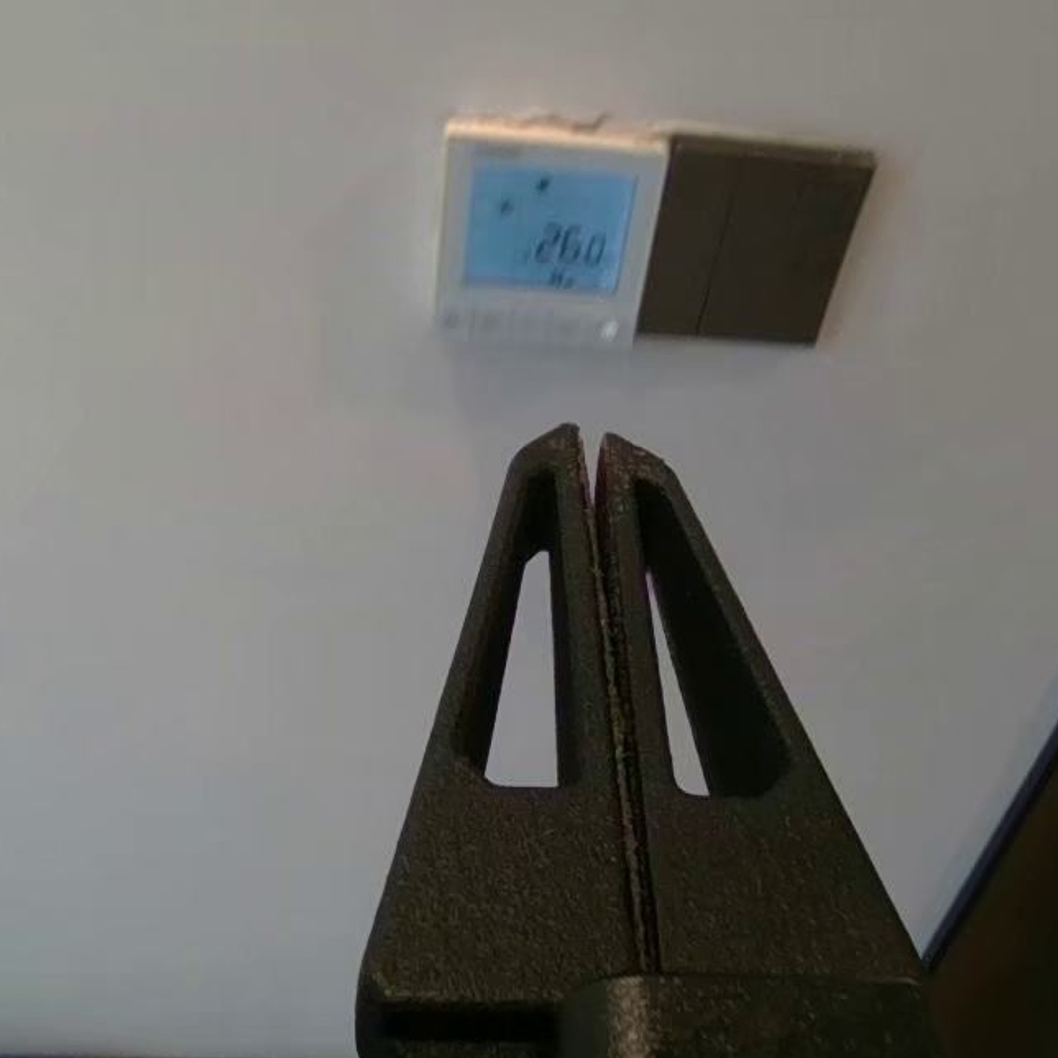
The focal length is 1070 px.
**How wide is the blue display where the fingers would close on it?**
6.3 centimetres

